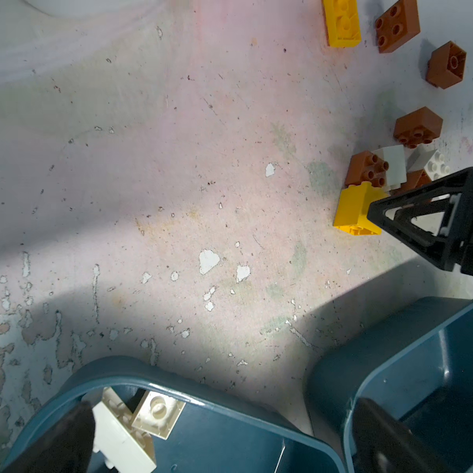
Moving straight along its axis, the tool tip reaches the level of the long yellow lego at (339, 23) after 26.6 centimeters.
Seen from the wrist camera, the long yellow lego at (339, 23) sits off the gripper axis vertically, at 16.3 centimeters up.
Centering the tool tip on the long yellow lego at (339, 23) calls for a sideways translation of 11.8 centimeters to the right.
